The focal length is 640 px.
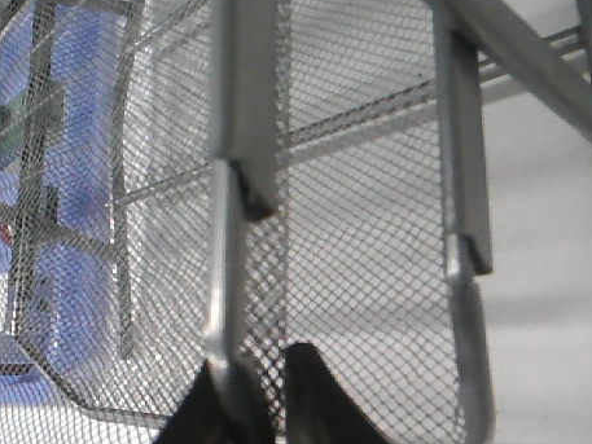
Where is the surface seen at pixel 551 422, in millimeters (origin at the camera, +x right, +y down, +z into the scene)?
(73, 57, 189)

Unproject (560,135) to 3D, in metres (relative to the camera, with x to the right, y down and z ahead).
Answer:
(0.079, -0.026, 0.200)

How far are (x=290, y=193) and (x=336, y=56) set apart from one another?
0.060 metres

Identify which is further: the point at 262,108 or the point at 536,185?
the point at 536,185

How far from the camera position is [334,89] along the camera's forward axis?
26.1 centimetres

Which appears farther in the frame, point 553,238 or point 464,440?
point 553,238

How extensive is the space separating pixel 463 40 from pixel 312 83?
5.44 inches

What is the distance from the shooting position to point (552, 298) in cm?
19.4

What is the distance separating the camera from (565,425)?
186 mm

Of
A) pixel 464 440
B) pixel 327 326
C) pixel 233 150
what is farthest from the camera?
pixel 327 326

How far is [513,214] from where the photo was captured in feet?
0.680

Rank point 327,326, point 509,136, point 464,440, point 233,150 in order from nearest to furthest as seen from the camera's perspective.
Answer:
1. point 233,150
2. point 464,440
3. point 509,136
4. point 327,326

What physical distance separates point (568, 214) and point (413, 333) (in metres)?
0.065

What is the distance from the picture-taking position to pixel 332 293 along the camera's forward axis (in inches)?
10.06

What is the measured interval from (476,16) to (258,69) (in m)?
0.055

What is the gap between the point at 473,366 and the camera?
141 mm

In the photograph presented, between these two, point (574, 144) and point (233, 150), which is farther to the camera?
point (574, 144)

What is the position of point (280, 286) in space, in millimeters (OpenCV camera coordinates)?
(-3, 11, 112)

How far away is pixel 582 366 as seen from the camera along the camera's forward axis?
0.607 ft

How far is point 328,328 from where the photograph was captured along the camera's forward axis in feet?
0.841

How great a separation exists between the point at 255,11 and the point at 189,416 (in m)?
0.060

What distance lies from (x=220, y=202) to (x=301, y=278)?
0.179 meters

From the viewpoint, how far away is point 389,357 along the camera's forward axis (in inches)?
9.25
